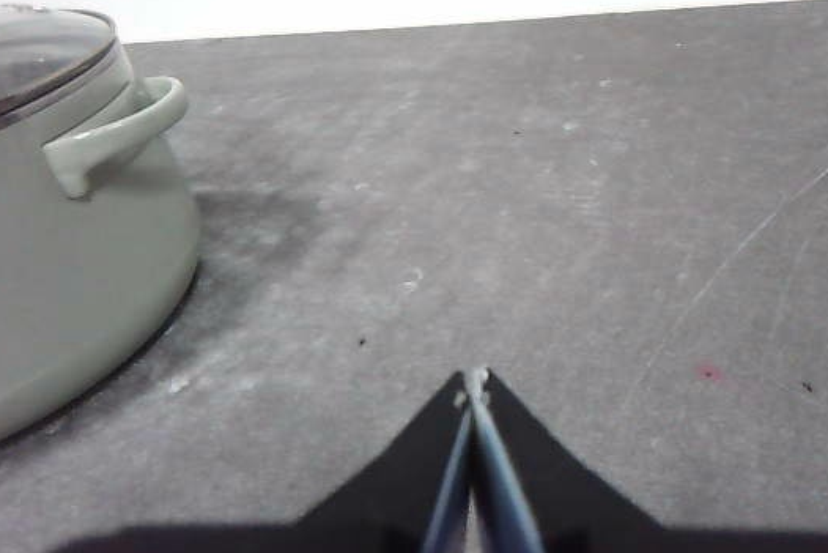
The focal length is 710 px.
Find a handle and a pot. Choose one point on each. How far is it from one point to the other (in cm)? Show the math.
Handle: at (74, 152), depth ≈ 27.7 cm
Pot: at (77, 207), depth ≈ 29.1 cm
Difference across the image ≈ 2.2 cm
Depth difference = 29.1 - 27.7 = 1.4 cm
Straight-line distance = sqrt(difference across the image^2 + depth difference^2) = sqrt(2.2^2 + 1.4^2) = 2.6 cm
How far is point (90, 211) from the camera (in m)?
0.296
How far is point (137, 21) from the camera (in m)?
0.889
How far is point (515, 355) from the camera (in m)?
0.320
